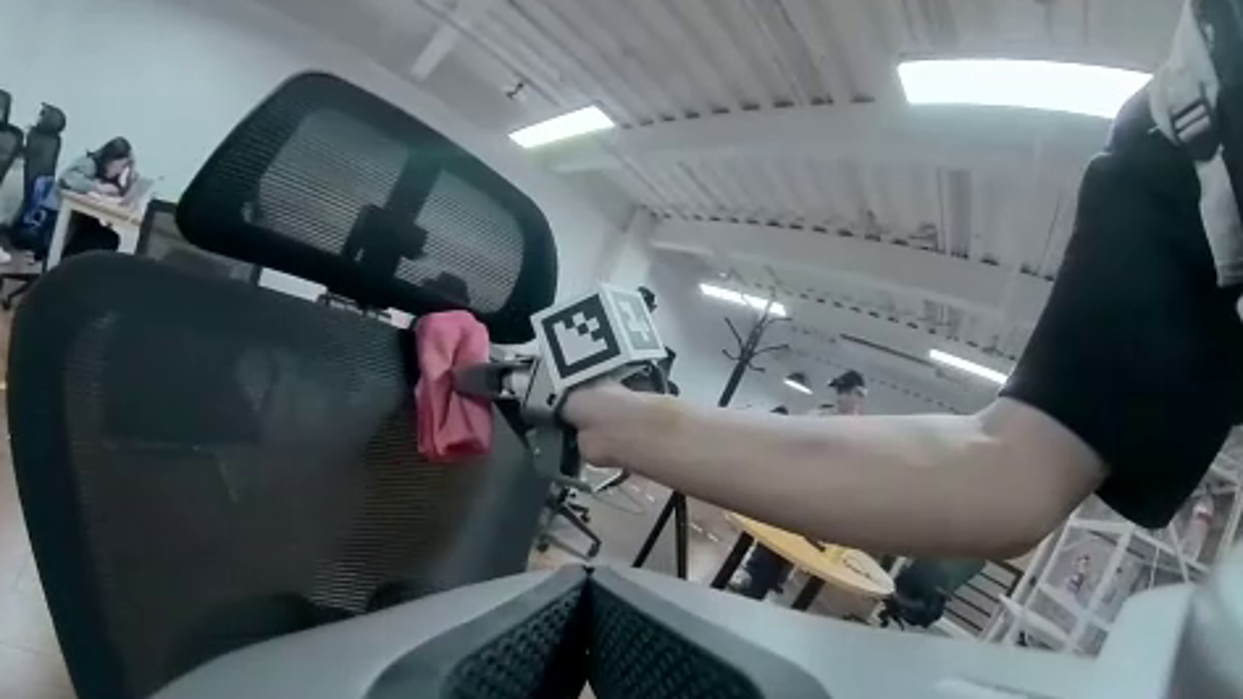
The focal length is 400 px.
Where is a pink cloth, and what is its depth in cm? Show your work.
Position in the image: (455, 427)
Opposite edges: (448, 314), (457, 458)
Size in pixels = √((457 − 448)² + (458 − 314)²) = 144 px
Actual size ≈ 13.9 cm
Depth = focal length × actual size ÷ size in pixels = 400 × 13.9 ÷ 144 = 38.6 cm
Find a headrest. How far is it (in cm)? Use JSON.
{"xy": [332, 187], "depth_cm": 25.8}
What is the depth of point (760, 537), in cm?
123.6
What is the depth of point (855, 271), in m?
2.83
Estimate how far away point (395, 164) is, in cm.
28.4
